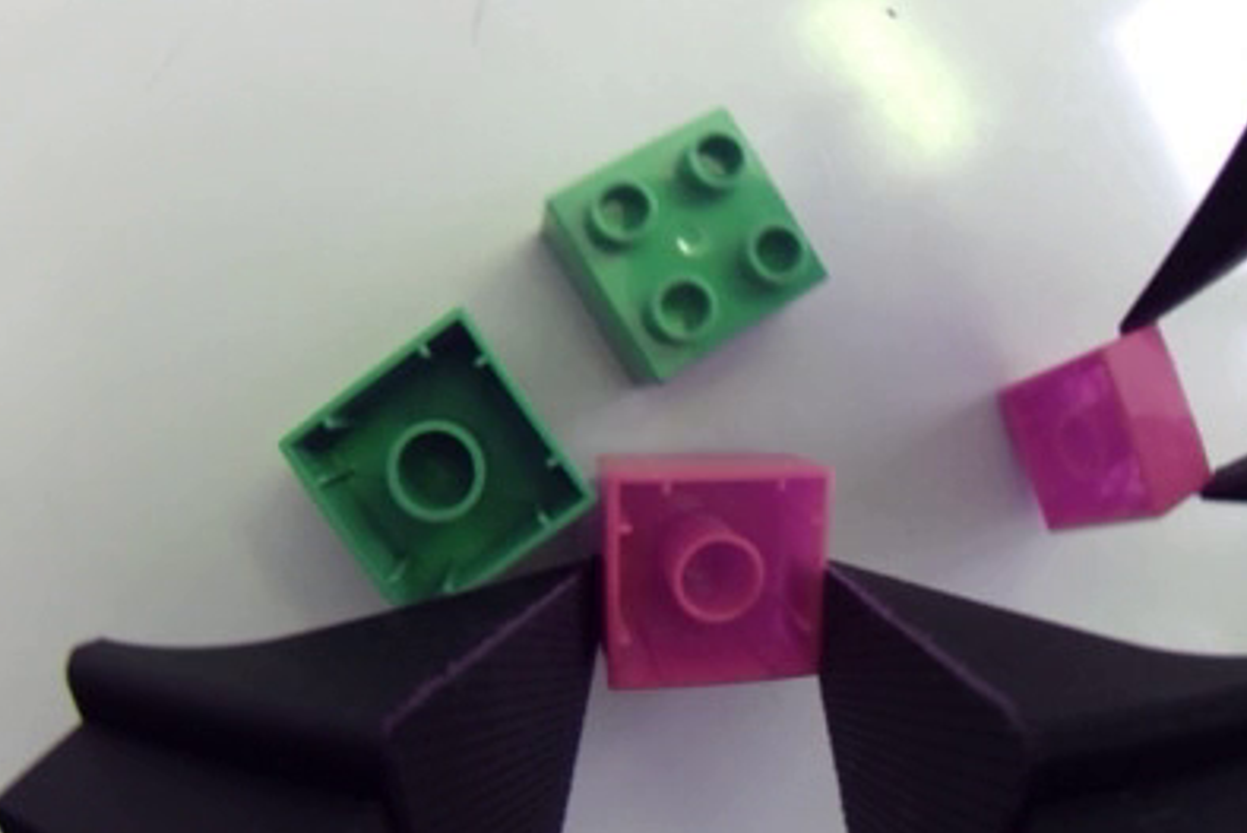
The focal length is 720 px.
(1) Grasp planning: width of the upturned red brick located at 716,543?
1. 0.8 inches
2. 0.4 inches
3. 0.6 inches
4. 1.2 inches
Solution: 4. 1.2 inches
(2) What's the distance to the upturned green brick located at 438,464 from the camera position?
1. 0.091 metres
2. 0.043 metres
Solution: 1. 0.091 metres
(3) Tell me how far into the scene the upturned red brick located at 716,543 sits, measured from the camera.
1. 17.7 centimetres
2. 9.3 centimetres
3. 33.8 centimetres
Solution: 2. 9.3 centimetres
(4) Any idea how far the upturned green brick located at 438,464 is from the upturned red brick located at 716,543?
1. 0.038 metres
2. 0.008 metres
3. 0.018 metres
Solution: 1. 0.038 metres
